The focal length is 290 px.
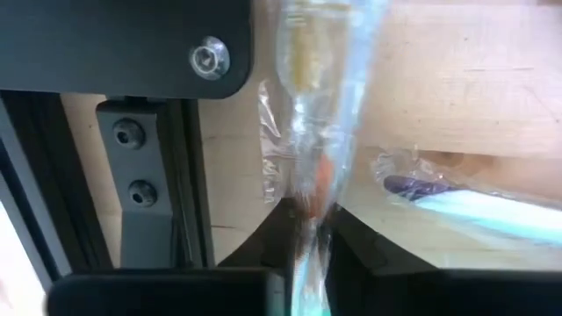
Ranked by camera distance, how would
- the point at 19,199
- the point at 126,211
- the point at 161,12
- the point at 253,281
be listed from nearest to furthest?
the point at 253,281
the point at 161,12
the point at 126,211
the point at 19,199

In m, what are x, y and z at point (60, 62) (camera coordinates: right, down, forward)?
(-0.055, -0.024, 0.069)

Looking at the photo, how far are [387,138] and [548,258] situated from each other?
0.082 m

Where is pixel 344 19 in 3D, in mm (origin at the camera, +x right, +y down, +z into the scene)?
(17, -38, 77)

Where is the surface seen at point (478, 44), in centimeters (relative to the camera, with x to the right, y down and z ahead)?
(5.5, -3.3, 7.9)

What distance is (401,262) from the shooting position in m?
0.060

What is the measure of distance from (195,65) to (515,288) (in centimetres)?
6.8

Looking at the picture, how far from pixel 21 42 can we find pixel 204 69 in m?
0.046

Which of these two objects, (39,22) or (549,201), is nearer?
(39,22)

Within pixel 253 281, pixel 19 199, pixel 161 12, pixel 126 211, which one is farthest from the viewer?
pixel 19 199

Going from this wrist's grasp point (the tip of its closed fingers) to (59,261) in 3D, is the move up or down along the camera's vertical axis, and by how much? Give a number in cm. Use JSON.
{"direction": "down", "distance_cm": 2.1}

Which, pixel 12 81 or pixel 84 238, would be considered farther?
pixel 84 238

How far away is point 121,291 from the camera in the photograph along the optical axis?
3.4 centimetres

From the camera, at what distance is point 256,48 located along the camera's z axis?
82mm

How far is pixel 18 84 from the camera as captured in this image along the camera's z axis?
7.3 centimetres

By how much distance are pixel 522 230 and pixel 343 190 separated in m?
0.067

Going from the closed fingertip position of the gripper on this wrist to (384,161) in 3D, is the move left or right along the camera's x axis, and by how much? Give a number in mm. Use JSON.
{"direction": "right", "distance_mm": 24}

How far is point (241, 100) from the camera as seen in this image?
3.55 inches

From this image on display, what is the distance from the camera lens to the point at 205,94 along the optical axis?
6.8 cm

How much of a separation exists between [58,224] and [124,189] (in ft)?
0.159

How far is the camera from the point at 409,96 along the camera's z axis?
0.088 m

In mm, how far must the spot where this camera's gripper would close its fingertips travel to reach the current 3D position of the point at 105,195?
85

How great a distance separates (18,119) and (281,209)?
8.9 cm

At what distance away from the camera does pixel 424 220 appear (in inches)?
4.09

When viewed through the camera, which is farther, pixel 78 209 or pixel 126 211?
pixel 78 209

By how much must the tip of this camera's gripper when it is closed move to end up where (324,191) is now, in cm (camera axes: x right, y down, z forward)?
(0.4, -0.8, -1.1)

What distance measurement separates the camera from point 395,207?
0.102m
